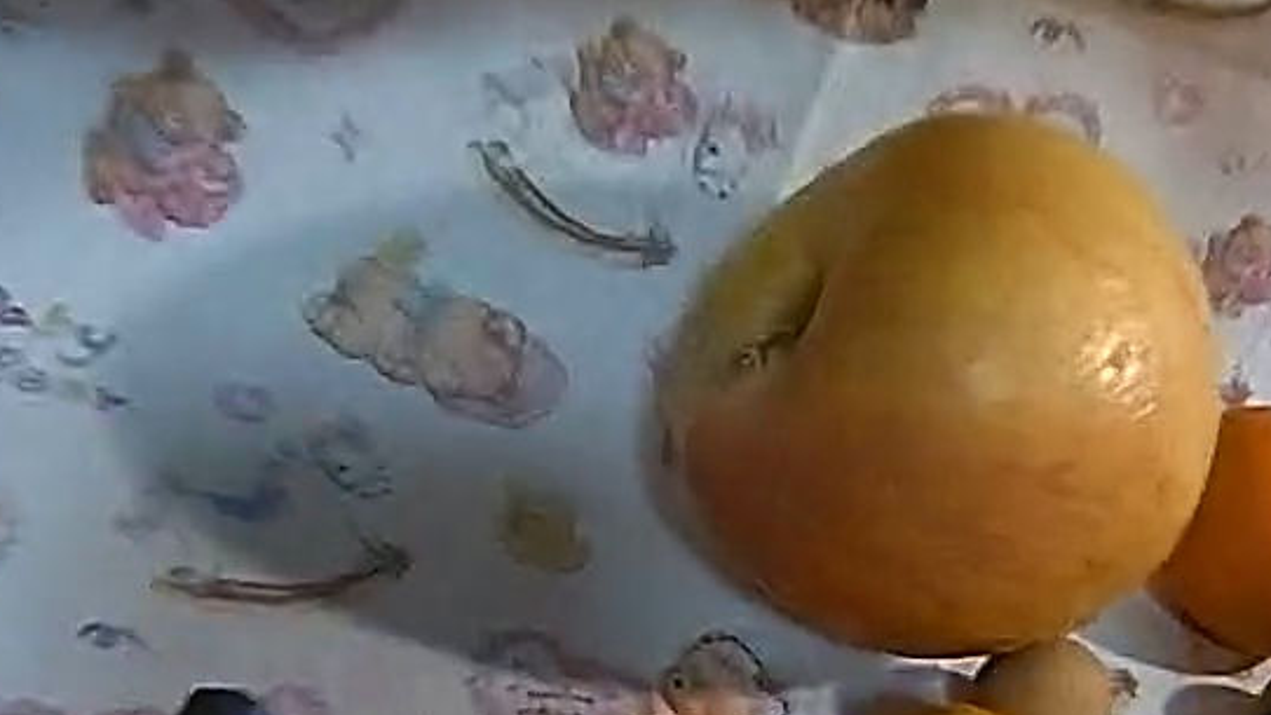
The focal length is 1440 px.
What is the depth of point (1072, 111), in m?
0.266
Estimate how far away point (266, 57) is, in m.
0.243
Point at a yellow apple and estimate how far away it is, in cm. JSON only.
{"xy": [941, 395], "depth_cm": 18.8}
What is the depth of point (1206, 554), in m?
0.253
